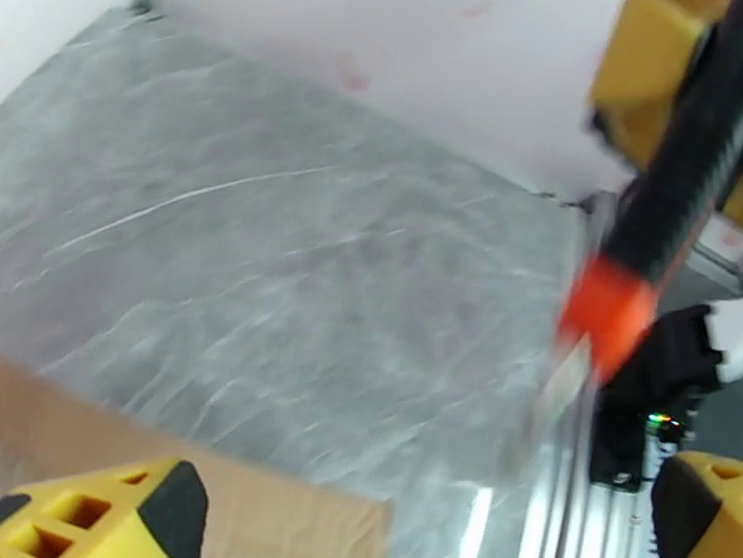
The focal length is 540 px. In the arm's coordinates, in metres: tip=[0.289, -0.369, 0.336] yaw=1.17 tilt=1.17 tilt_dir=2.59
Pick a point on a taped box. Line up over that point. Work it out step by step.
Taped box: at (285, 540)
Spot straight below the gripper: (321, 539)
Gap right in the picture ≈ -0.016 m
Gap up in the picture ≈ -0.003 m
Picture right, in the arm's axes = (cos(yaw), sin(yaw)) = (cos(1.17), sin(1.17)) = (0.390, 0.921)
Picture up, in the arm's axes = (-sin(yaw), cos(yaw)) = (-0.921, 0.390)
Move = gap right · picture right + gap up · picture up = -0.016 · (0.390, 0.921) + (-0.003) · (-0.921, 0.390) = (-0.003, -0.016) m
Target = tip + move = (0.289, -0.369) + (-0.003, -0.016) = (0.286, -0.385) m
Distance to move = √((-0.003)² + (-0.016)²) = 0.016 m
Lined up to begin with (within 0.02 m)? 0.016 < 0.02, so yes
